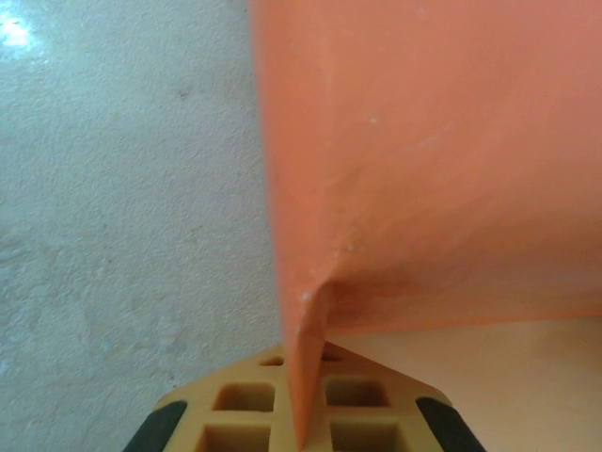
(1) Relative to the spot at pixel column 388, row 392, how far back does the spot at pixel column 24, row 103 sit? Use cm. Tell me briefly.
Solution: The spot at pixel column 24, row 103 sits 5.1 cm further back.
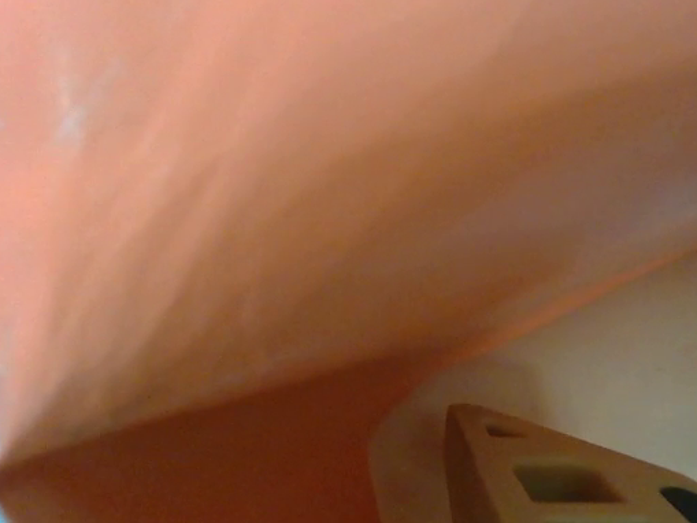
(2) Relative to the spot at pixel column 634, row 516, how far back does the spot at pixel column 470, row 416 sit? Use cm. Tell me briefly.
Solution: The spot at pixel column 470, row 416 sits 2.7 cm further back.
